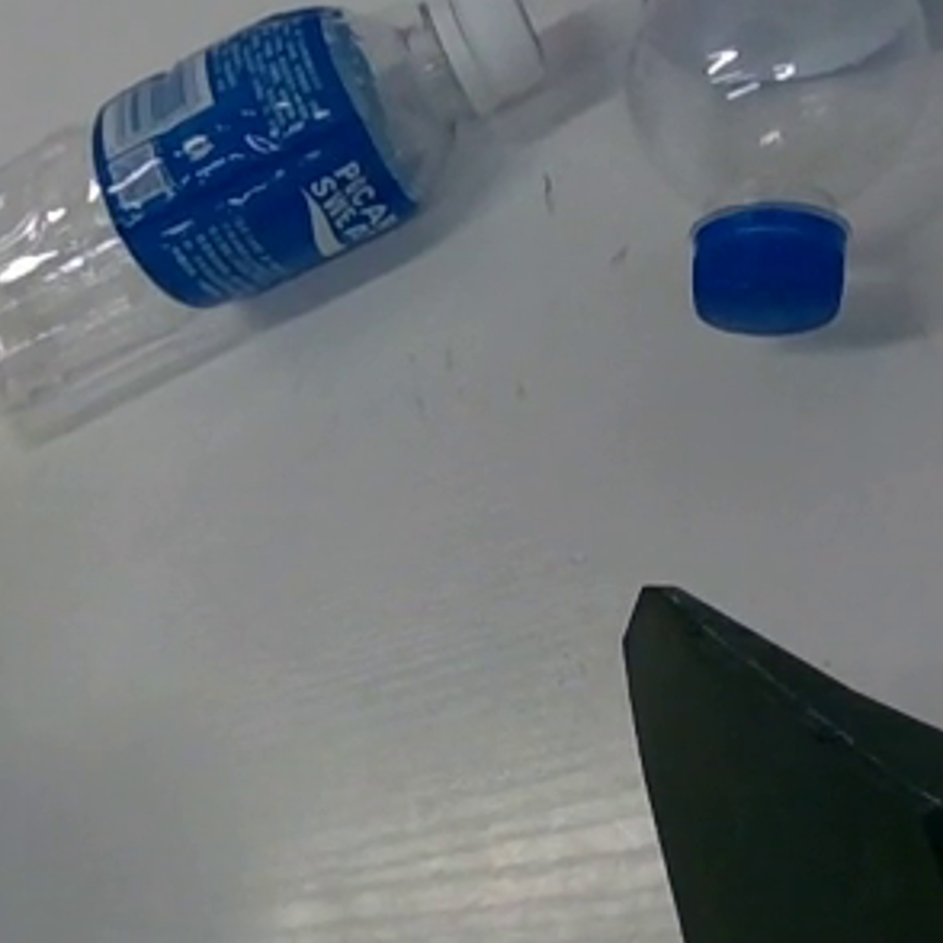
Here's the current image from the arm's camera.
Planning a pinch grasp: is the blue cap located at 771,261 narrower than the 7 cm finger gap?
Yes.
how far is the blue cap located at 771,261 from the blue-capped bottle located at 777,59 in real life
Straight line: 4.3 cm.
The blue-capped bottle located at 777,59 — depth?
26.0 cm.
